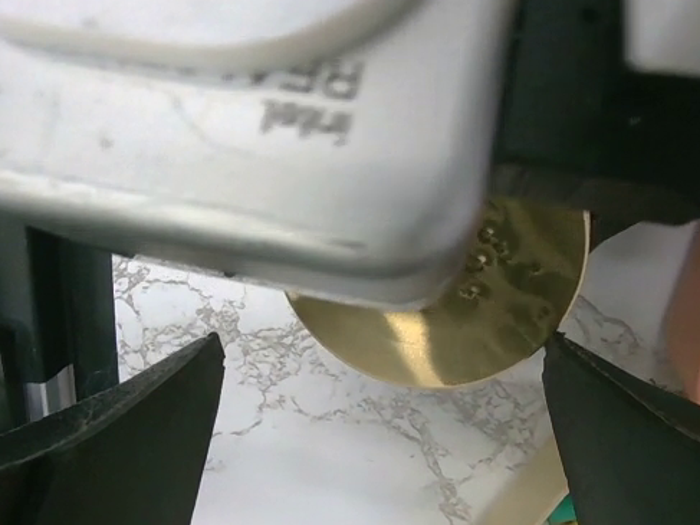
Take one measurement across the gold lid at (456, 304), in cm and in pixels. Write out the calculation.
True size ≈ 7.1 cm
Opposite edges: (342, 359), (586, 243)
Apparent size = √((586 − 342)² + (359 − 243)²) = 270 px
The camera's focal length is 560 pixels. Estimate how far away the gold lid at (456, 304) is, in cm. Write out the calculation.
Distance = focal length × true size ÷ apparent size = 560 × 7.1 ÷ 270 = 14.7 cm
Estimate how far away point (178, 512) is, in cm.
12.0
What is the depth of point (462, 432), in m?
0.24
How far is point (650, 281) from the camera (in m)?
0.20
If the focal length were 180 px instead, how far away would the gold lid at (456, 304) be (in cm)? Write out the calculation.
Distance = focal length × true size ÷ apparent size = 180 × 7.1 ÷ 270 = 4.7 cm
